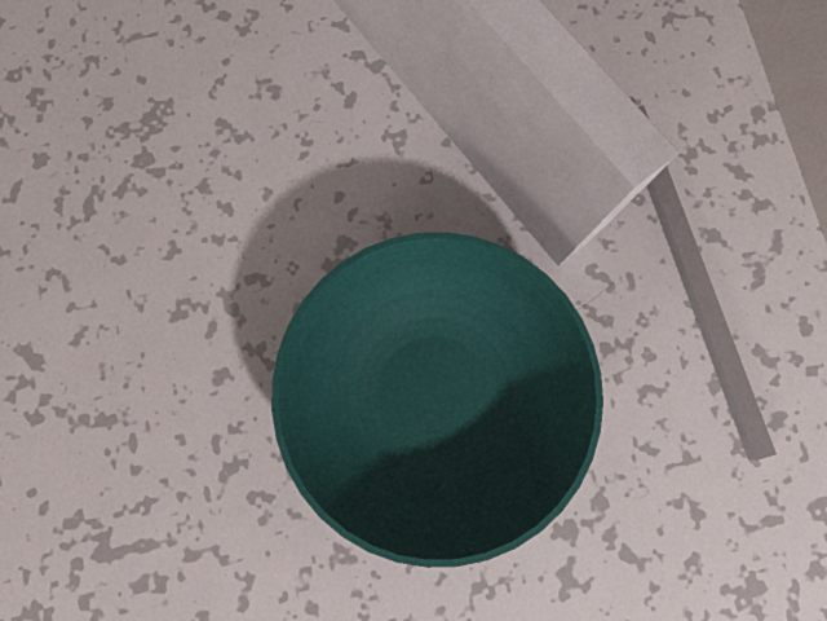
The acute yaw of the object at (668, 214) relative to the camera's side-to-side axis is 74°.
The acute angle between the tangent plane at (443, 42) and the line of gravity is 0°.
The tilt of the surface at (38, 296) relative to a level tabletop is 0°.
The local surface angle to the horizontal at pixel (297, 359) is 66°.
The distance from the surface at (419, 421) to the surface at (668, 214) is 6.6 inches.
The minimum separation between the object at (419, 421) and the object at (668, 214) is 3.1 inches.
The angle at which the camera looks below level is 80°.
